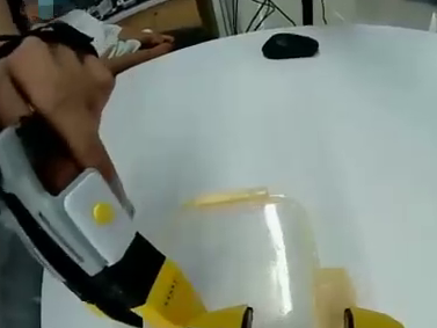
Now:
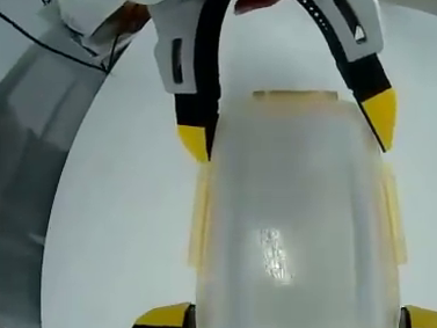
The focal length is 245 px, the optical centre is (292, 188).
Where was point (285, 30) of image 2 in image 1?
[230, 77]
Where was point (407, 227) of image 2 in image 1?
[340, 271]
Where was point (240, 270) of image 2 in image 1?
hidden
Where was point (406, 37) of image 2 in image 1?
[354, 60]
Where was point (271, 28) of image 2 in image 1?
[218, 77]
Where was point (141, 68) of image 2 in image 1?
[107, 132]
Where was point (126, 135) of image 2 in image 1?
hidden
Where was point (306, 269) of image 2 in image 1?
hidden
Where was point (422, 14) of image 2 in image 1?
[377, 29]
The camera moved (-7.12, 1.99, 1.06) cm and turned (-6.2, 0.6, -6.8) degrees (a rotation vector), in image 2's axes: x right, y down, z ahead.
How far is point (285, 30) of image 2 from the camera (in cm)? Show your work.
Match in image 1: (230, 77)
Lens distortion: too large to triangulate
Depth by eye ~ 33.6 cm
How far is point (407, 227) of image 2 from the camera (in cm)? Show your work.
Match in image 1: (340, 271)
Lens distortion: too large to triangulate
Depth by eye ~ 20.1 cm
